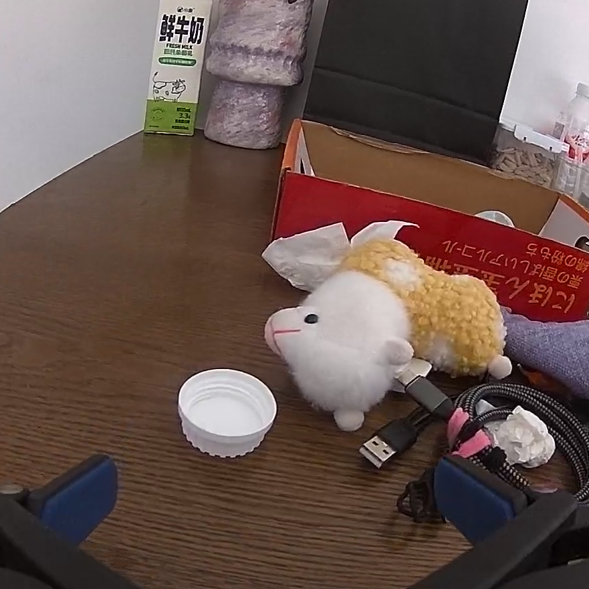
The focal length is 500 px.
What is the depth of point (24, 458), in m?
0.180
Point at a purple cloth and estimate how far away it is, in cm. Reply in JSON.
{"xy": [568, 346], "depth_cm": 25.1}
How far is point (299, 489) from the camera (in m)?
0.196
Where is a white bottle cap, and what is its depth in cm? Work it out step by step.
Pixel: (225, 412)
Edges: (178, 413), (276, 413)
Size in pixels = 276 − 178 = 98 px
Actual size ≈ 4.1 cm
Depth = focal length × actual size / size in pixels = 500 × 4.1 / 98 = 20.9 cm
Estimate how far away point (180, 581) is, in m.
0.152
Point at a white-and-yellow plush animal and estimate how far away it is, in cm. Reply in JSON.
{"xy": [388, 333], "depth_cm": 21.7}
